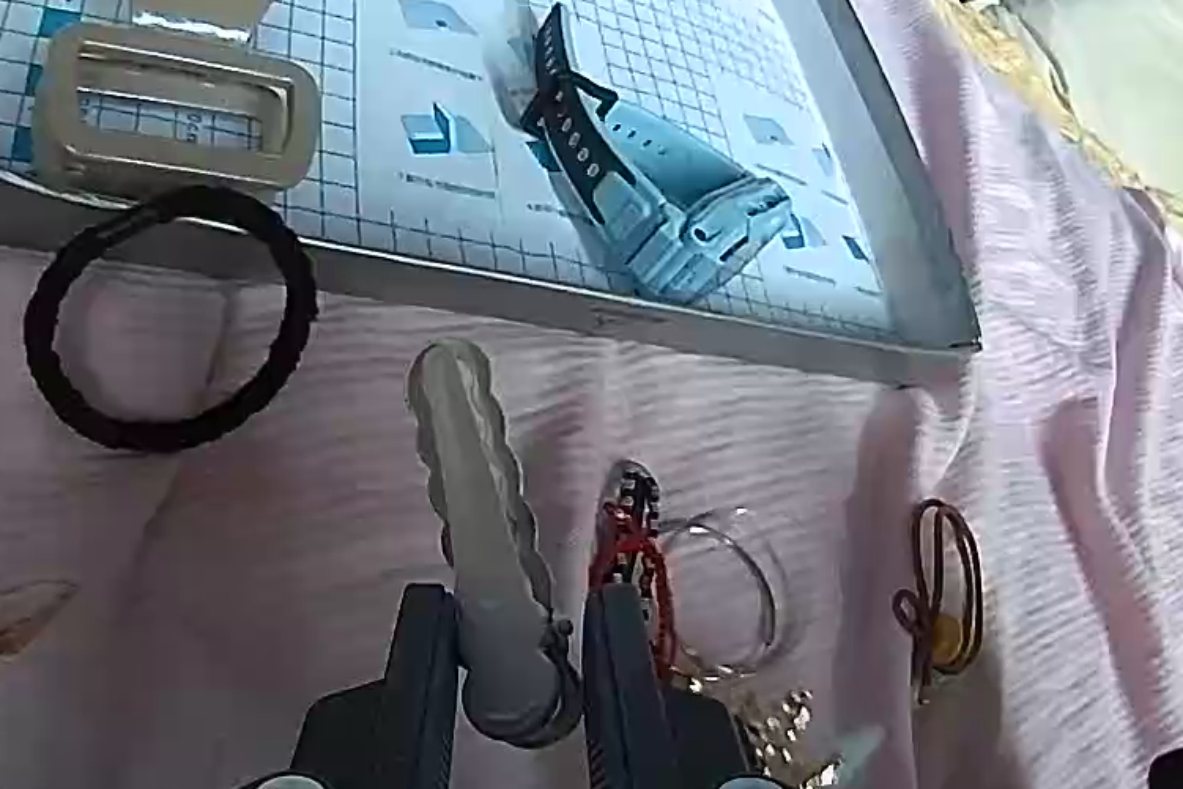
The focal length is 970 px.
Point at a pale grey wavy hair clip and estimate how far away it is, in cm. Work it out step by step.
Position in the image: (482, 503)
Endpoints: (442, 552), (537, 535)
Size in pixels = sqrt((537 - 442)**2 + (552 - 535)**2) = 97 px
Actual size ~ 1.3 cm
Distance = focal length * actual size / size in pixels = 970 * 1.3 / 97 = 13.0 cm
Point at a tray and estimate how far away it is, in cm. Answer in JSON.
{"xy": [884, 125], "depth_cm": 38.0}
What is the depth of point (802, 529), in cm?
27.0
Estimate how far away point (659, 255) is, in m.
0.259
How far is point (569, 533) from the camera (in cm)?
22.6
